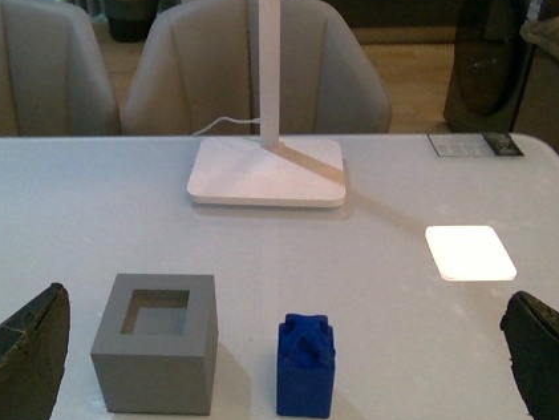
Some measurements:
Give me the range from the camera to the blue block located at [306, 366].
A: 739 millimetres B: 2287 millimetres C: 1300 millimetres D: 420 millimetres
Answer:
D
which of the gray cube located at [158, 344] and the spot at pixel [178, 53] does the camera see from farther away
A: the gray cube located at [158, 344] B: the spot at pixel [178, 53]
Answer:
B
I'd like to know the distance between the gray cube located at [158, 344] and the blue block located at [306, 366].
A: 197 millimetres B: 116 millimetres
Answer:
B
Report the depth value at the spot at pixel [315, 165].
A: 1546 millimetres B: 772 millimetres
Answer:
B
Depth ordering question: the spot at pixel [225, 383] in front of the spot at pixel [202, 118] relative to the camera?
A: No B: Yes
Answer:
B
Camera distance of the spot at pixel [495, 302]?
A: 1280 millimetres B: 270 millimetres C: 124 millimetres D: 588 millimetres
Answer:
D
